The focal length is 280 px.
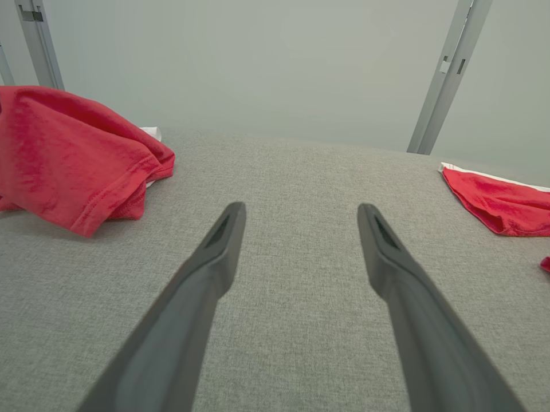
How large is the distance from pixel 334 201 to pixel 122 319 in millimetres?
221

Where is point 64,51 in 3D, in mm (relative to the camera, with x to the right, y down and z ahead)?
(-541, -397, 707)

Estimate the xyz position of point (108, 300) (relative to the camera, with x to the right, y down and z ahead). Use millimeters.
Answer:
(-118, 67, 204)

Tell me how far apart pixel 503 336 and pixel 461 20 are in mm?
689

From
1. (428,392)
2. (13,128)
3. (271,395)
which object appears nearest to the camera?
(428,392)

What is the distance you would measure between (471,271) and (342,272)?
0.389 feet

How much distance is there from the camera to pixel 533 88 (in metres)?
0.64

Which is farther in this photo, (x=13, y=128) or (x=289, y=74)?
(x=289, y=74)

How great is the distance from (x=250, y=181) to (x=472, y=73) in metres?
0.67

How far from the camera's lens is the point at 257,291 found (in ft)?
0.70

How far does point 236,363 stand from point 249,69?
674 mm

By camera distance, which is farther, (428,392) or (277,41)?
(277,41)

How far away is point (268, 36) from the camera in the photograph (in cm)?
64.2

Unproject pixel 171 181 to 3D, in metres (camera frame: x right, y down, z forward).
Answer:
(-0.118, -0.029, 0.326)

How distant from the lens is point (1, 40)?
60.2cm

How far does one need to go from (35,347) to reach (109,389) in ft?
0.59

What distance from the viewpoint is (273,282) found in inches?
8.72

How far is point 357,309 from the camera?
0.680 feet

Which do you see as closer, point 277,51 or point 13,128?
point 13,128

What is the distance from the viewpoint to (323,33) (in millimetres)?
625

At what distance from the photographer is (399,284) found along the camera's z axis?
0.07 metres

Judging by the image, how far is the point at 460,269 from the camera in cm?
24.0

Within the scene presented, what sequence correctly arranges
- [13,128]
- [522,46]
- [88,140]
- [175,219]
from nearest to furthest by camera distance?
[13,128]
[88,140]
[175,219]
[522,46]
